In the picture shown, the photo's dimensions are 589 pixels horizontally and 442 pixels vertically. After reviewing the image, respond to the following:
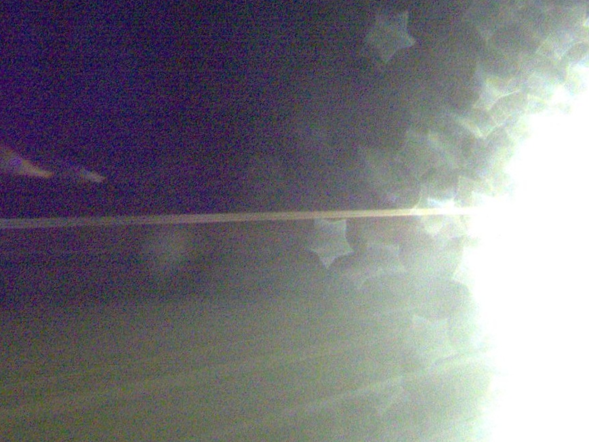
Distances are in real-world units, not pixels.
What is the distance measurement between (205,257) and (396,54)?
34601 millimetres

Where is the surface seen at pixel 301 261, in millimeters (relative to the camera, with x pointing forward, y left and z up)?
(12829, -108, -724)

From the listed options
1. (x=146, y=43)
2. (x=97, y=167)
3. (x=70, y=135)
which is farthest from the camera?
(x=97, y=167)

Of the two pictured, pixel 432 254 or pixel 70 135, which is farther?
pixel 70 135

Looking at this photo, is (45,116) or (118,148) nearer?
(45,116)

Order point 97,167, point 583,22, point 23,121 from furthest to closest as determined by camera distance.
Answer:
point 97,167 → point 583,22 → point 23,121

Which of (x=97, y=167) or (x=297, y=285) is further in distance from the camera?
(x=97, y=167)

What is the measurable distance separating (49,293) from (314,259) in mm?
5699

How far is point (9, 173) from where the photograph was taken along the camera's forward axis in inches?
1231

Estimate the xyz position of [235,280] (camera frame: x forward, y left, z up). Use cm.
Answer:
(999, 88, -85)

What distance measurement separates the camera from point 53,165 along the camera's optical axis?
33450 millimetres

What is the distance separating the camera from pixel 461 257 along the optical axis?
13683 mm

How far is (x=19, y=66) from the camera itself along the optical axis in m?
37.2

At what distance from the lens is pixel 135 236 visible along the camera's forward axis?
74.6 feet

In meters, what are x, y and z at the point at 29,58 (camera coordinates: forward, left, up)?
(36.07, 14.70, 8.62)

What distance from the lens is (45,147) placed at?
105 ft

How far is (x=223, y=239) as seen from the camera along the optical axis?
20.8 meters

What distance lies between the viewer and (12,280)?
10035mm

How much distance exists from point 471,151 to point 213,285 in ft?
138

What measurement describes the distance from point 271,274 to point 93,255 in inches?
229

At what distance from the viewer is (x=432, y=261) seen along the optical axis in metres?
12.9

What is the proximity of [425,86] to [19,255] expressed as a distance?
33954 mm

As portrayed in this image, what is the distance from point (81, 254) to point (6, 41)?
2581cm
